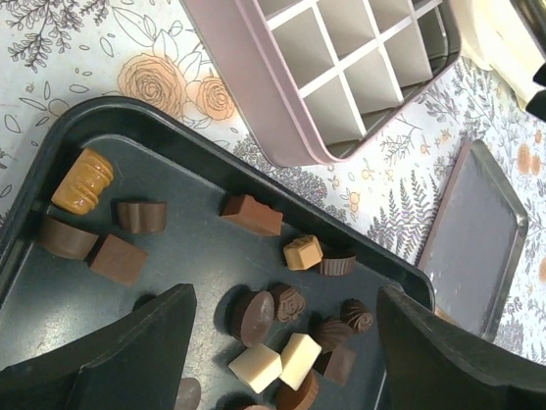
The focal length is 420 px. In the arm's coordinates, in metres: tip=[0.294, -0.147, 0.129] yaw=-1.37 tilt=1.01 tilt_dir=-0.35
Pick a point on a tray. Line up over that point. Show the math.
Tray: pixel (40, 301)
Going straight down, the gripper lands at: (152, 261)
Gap right in the image ≈ -0.057 m
Gap up in the image ≈ -0.016 m
Image right, in the arm's axes = (cos(yaw), sin(yaw)) = (cos(-1.37), sin(-1.37)) = (0.199, -0.980)
Image up, in the arm's axes = (-sin(yaw), cos(yaw)) = (0.980, 0.199)
Move = gap right · image right + gap up · image up = -0.057 · (0.199, -0.980) + (-0.016) · (0.980, 0.199) = (-0.027, 0.053) m
Target = tip + move = (0.294, -0.147) + (-0.027, 0.053) = (0.267, -0.094) m
Distance to move = √((-0.027)² + 0.053²) = 0.059 m
Lined up before moving (within 0.02 m)? 0.059 ≥ 0.02, so no
